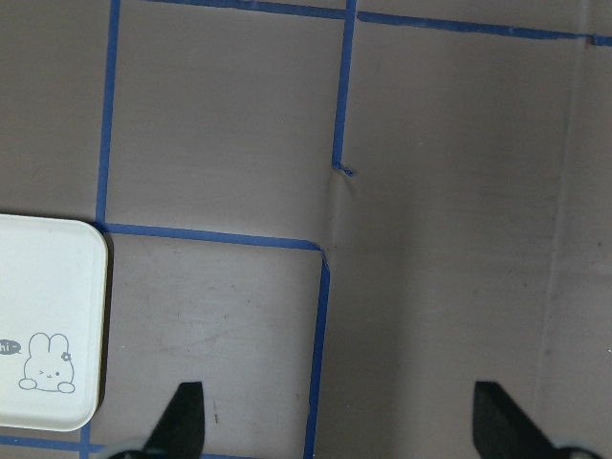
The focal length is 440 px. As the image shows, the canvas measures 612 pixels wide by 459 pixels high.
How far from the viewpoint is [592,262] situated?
0.47 m

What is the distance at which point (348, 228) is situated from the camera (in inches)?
18.45

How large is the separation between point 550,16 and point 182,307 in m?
0.49

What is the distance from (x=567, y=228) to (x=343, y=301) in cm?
25.1

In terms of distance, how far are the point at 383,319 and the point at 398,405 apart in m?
0.10

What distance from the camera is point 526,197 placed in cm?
47.0

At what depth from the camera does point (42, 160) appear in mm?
461

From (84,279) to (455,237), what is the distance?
0.39 metres

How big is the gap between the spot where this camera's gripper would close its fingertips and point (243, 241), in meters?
0.32

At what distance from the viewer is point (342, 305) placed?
0.47m

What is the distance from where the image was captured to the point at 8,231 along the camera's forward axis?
1.515 feet

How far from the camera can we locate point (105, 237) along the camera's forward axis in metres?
0.47

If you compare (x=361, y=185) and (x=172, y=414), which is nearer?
(x=172, y=414)

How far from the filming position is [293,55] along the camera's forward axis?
45.9 cm

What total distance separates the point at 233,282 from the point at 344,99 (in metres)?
0.22

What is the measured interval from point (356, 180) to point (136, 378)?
316 millimetres

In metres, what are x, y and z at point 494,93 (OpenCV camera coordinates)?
(0.195, -0.145, 0.464)

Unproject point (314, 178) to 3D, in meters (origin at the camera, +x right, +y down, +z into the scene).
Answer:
(0.006, -0.056, 0.465)

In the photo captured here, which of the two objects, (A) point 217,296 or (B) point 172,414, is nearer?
(B) point 172,414

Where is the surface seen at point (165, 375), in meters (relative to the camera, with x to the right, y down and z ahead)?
(-0.153, 0.154, 0.476)

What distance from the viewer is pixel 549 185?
46.9 centimetres

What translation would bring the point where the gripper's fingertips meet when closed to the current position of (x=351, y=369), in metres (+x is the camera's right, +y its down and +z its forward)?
(0.034, 0.091, 0.317)

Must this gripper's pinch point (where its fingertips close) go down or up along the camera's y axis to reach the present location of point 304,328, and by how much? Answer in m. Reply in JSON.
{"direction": "down", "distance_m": 0.046}

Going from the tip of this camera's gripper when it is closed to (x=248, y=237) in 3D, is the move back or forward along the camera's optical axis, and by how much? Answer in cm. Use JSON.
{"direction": "forward", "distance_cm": 30.8}
